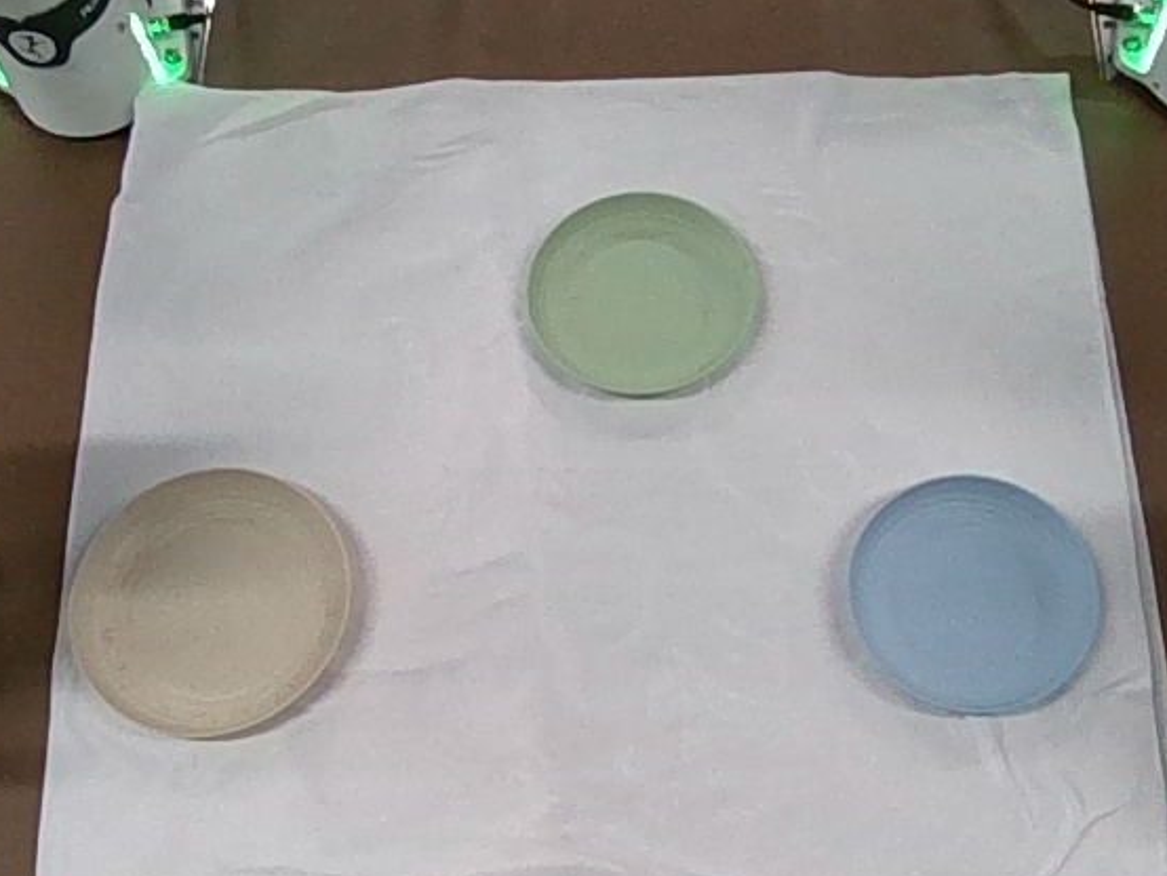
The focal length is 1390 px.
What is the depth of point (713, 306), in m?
1.208
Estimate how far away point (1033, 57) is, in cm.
130.7
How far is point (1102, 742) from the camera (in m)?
1.074
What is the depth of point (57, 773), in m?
1.074
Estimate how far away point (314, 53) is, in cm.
133.0
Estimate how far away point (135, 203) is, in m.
1.243
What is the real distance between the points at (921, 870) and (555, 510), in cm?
40.7
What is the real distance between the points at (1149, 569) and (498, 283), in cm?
59.9
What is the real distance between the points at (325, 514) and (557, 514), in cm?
18.8
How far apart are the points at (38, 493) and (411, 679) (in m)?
0.368
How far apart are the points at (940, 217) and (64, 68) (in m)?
0.789
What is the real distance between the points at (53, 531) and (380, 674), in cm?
30.6
